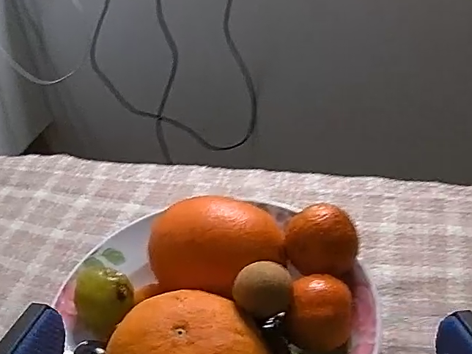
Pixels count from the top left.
On a centred gripper, which side is a bumper pad against the green fruit seen at (101,295) least needed, left or right?
Answer: right
After a horizontal flip of the picture, would the green fruit seen at (101,295) sit further to the left or right than the round brown fruit seen at (262,286)?
Answer: right
